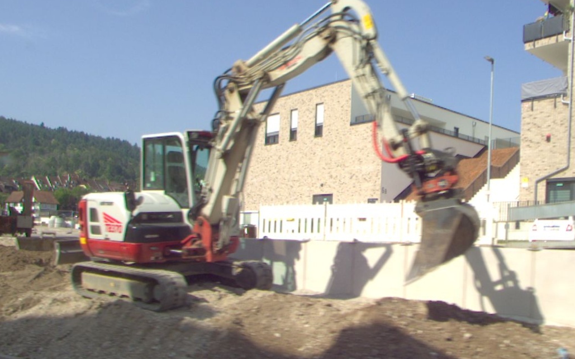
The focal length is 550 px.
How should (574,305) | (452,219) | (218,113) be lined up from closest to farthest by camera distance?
(452,219)
(574,305)
(218,113)

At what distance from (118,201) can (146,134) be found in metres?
1.52

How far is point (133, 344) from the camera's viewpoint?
274 inches

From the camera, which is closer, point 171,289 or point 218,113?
point 171,289

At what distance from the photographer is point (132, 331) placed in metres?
7.19

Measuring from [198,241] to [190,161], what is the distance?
3.99 feet

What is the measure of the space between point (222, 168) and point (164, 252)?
1.53m

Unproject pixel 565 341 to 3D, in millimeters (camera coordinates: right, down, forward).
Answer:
(3529, 1964, 6488)

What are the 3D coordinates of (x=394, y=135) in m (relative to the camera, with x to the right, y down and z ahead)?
(1.31, -0.52, 6.67)

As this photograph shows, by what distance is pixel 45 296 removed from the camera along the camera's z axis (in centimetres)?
930

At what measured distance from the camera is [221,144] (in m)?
8.09

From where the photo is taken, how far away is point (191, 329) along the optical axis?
22.1ft

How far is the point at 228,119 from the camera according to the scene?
8096 millimetres

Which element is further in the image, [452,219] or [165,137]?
[165,137]

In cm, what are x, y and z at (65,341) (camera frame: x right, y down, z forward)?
(-293, 208, 745)

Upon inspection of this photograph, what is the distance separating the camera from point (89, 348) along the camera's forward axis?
7.14 metres

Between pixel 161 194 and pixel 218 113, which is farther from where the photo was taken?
pixel 161 194

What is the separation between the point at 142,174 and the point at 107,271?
5.48 ft

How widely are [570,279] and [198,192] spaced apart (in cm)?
575

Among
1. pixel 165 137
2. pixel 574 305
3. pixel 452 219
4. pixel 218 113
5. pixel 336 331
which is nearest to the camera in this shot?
pixel 452 219

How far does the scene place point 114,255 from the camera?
8514mm

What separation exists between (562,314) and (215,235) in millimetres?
5105

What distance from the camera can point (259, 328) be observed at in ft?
22.1
